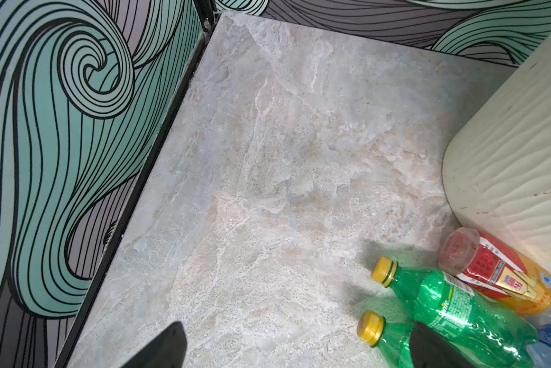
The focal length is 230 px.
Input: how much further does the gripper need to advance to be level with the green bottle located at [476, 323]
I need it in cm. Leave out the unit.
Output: 9.2
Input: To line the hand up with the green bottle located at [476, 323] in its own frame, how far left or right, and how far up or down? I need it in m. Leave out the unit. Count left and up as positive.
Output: -0.181, -0.122
